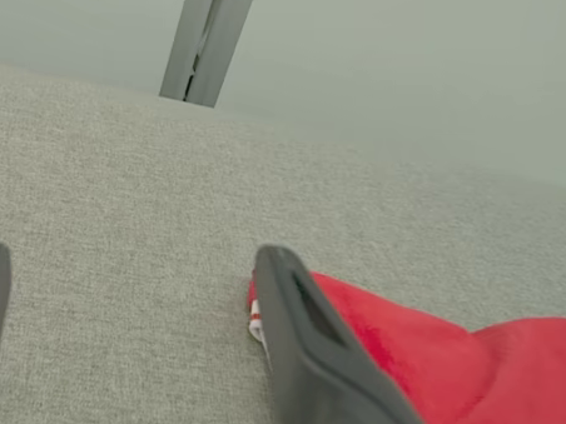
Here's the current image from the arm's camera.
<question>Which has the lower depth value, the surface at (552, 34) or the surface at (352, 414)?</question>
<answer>the surface at (352, 414)</answer>
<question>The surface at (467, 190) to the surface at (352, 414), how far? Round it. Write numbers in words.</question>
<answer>forty-three centimetres</answer>
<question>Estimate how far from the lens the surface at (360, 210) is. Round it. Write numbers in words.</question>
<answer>thirty-nine centimetres</answer>
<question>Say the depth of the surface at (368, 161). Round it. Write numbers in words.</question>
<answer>forty-seven centimetres</answer>
